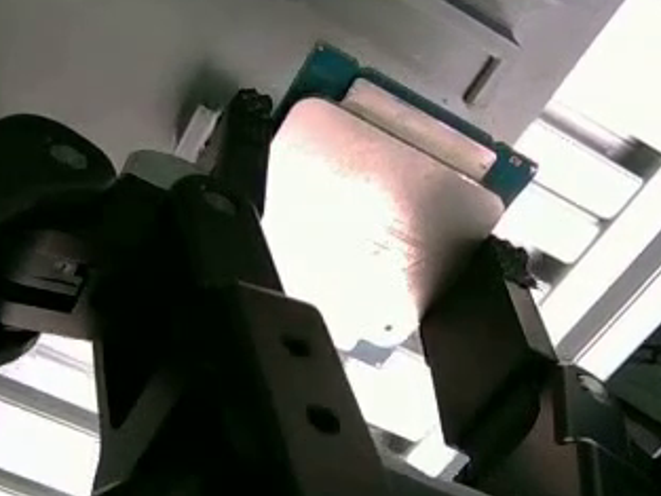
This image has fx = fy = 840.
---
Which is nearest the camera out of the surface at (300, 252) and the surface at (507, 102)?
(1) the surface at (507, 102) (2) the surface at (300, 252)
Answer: (2)
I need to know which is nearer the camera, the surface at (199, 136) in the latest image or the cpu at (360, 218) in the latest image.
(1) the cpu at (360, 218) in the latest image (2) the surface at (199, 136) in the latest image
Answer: (1)
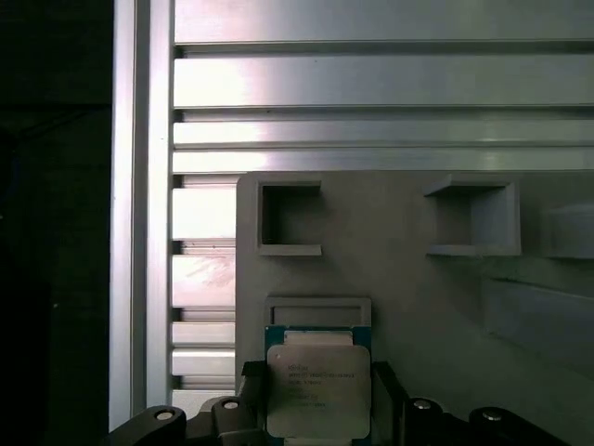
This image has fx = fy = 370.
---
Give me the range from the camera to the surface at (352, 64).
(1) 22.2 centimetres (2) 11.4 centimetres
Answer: (1)
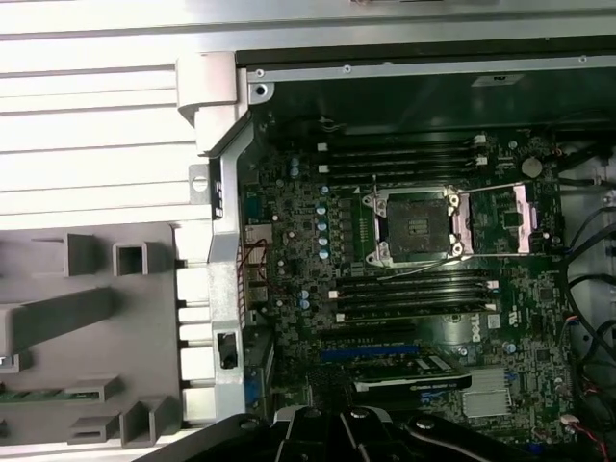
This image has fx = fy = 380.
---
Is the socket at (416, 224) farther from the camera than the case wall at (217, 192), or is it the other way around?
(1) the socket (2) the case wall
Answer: (1)
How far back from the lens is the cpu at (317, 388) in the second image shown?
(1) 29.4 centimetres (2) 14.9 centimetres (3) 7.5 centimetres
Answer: (2)
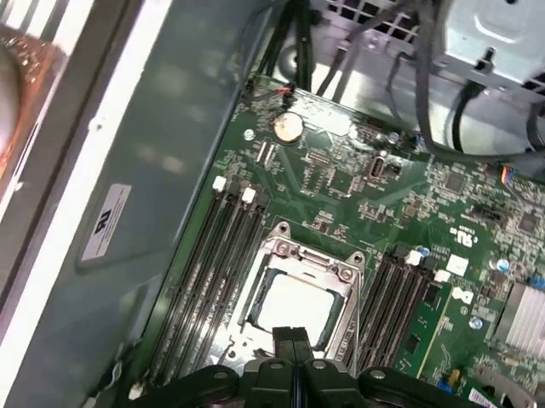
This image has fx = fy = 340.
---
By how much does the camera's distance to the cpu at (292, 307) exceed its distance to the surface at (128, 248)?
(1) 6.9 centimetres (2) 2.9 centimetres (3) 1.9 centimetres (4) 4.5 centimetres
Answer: (1)
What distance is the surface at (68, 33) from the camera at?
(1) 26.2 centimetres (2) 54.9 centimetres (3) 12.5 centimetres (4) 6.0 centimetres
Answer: (1)
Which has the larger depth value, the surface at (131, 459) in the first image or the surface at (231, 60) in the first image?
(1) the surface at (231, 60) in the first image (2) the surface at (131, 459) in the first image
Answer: (1)
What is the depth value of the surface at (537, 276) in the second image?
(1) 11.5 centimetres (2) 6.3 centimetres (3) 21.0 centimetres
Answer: (3)
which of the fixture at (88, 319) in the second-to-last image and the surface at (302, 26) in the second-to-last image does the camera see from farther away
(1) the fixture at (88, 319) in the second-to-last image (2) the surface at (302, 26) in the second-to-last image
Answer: (2)
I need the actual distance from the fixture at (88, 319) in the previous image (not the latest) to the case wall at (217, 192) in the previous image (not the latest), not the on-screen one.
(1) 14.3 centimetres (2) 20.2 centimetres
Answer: (2)
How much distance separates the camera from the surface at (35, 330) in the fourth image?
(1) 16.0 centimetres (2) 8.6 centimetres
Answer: (2)
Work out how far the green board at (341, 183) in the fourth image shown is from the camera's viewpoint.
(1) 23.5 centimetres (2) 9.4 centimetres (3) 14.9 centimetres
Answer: (1)
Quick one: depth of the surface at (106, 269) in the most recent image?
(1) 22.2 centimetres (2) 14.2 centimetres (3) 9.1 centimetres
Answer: (2)
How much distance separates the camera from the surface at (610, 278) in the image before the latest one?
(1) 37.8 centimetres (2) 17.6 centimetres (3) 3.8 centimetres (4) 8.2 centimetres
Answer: (1)
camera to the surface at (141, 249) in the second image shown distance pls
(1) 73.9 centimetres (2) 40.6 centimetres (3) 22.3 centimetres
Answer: (3)
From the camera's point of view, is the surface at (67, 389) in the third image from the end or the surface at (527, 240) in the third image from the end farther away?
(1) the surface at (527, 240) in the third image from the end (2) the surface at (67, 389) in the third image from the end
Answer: (2)
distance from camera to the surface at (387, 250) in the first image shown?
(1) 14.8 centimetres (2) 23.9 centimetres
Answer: (1)
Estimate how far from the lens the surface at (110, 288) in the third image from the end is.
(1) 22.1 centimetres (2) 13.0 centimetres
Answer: (1)
